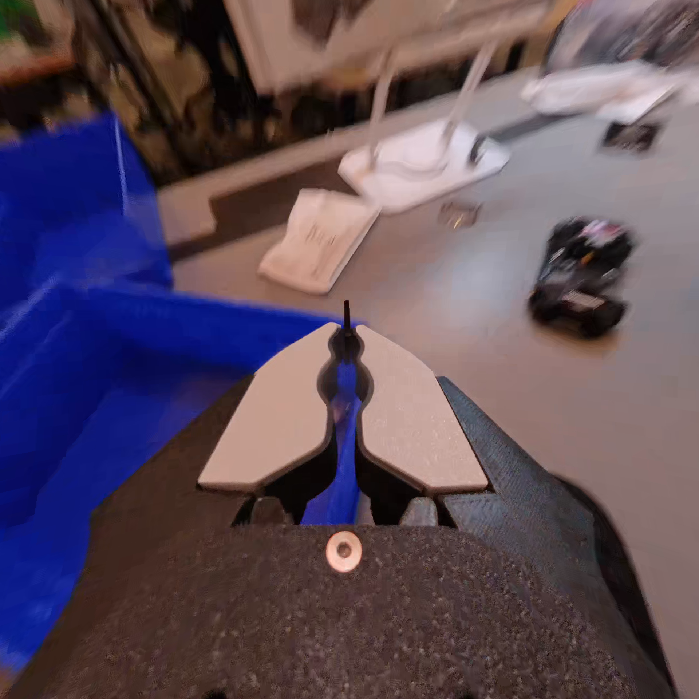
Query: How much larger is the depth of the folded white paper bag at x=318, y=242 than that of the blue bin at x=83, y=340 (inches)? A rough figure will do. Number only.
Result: 4
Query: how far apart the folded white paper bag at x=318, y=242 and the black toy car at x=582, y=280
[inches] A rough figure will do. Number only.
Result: 12
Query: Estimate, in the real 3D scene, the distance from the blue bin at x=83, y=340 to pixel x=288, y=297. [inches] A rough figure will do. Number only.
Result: 8
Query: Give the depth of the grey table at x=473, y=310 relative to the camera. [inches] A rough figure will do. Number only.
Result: 13
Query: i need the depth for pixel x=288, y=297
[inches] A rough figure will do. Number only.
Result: 14
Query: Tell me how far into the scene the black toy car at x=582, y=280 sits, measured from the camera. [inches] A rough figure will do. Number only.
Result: 11
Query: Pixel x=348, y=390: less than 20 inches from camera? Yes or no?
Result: yes
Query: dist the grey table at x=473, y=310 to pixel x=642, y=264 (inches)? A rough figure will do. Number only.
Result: 8
